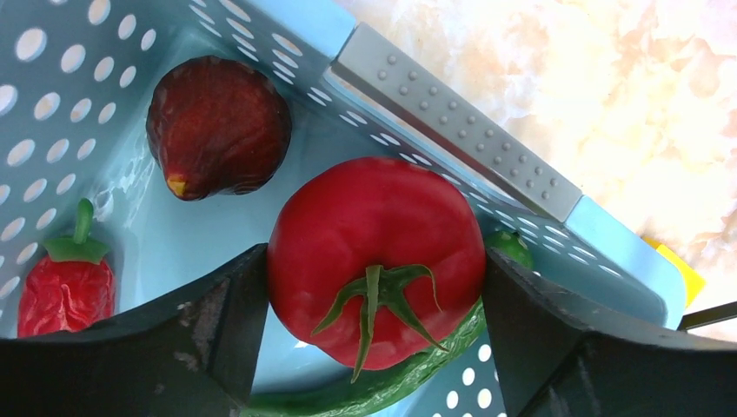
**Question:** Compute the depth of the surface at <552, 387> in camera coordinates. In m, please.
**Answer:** Approx. 0.086m.

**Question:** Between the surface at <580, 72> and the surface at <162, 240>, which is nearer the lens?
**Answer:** The surface at <162, 240>.

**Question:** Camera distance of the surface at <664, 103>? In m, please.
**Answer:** Approx. 0.210m.

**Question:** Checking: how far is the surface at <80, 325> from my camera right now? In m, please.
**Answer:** Approx. 0.140m.

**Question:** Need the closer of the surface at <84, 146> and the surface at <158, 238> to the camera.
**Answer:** The surface at <84, 146>.

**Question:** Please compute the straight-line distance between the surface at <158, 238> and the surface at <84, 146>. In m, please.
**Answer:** Approx. 0.049m.

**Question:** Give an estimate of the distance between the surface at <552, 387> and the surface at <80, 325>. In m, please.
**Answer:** Approx. 0.161m.

